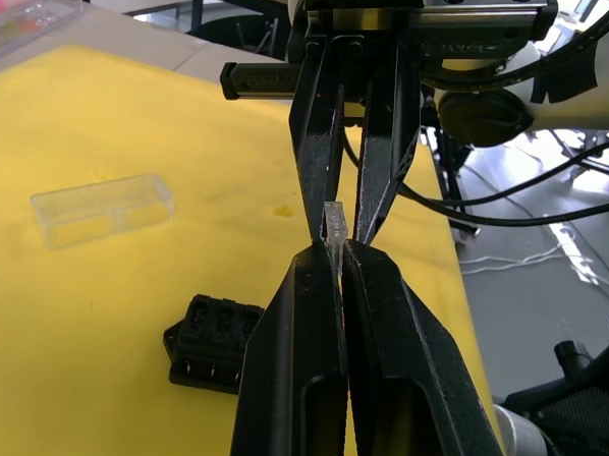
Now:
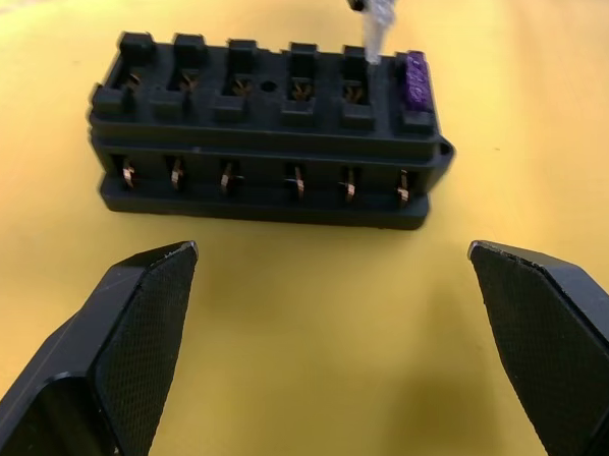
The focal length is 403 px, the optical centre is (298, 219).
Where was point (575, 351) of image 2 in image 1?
on the gripper
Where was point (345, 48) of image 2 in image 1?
hidden
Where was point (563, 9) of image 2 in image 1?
[421, 276]
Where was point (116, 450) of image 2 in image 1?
on the gripper
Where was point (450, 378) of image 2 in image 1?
out of view
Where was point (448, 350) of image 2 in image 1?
out of view
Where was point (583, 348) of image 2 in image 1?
on the gripper
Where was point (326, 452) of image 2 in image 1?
out of view
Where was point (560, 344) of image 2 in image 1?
on the gripper
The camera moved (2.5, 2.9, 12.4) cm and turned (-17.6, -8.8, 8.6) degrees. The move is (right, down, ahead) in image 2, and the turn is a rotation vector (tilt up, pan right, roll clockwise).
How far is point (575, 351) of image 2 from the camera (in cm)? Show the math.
Match in image 1: it moves with the camera, so can't triangulate
Estimated depth ≈ 6.3 cm
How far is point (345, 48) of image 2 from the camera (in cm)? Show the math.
Match in image 1: hidden, so can't triangulate
Estimated depth ≈ 11.5 cm
